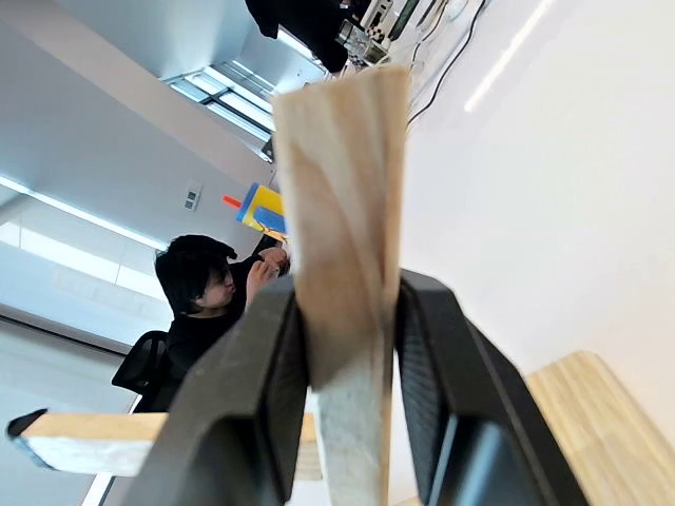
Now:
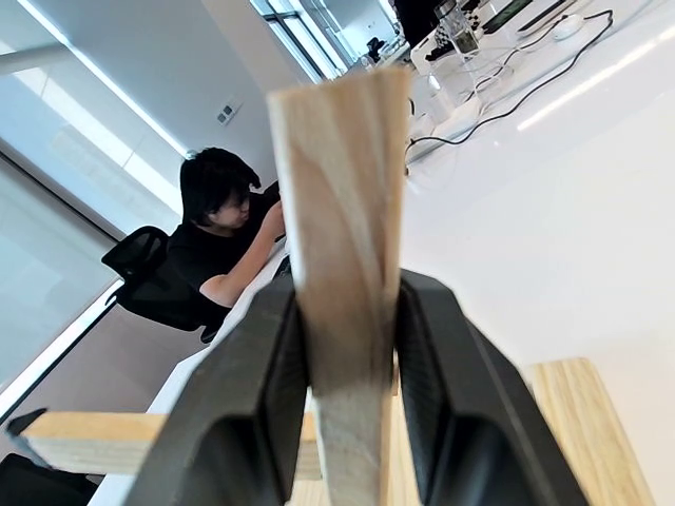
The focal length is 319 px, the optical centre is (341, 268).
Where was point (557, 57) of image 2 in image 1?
[455, 36]
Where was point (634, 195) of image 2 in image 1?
[567, 141]
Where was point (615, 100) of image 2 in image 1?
[518, 53]
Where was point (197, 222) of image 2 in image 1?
[188, 313]
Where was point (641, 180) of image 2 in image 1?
[569, 122]
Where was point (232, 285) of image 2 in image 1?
hidden
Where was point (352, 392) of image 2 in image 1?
moved
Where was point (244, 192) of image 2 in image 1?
[223, 267]
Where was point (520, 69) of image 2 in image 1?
[428, 59]
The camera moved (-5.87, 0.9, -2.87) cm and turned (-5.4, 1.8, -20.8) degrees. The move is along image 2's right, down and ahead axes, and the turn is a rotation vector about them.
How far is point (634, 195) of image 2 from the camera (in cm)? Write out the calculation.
In image 1: (567, 141)
Lens distortion: small
Without the rotation = (567, 141) rotated by (5.4, -1.8, 20.8) degrees = (594, 198)
Parallax in x = 594 - 634 = -40 px
Pixels from centre = 594 - 341 = 253 px
Depth = (focal length * move right - pixels from centre * move ahead) / parallax = (319 * (-5.87) - 253 * (-2.87)) / (-40) = (-1872.53 - (-726.11)) / (-40) = -1146.42 / (-40) = 28.7 cm
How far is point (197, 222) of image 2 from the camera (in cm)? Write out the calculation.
In image 1: (188, 313)
Lens distortion: small
Without the rotation = (188, 313) rotated by (5.4, -1.8, 20.8) degrees = (175, 224)
Parallax in x = 175 - 197 = -22 px
Pixels from centre = 175 - 341 = -166 px
Depth = (focal length * move right - pixels from centre * move ahead) / parallax = (319 * (-5.87) - (-166) * (-2.87)) / (-22) = (-1872.53 - 476.42) / (-22) = -2348.95 / (-22) = 106.8 cm
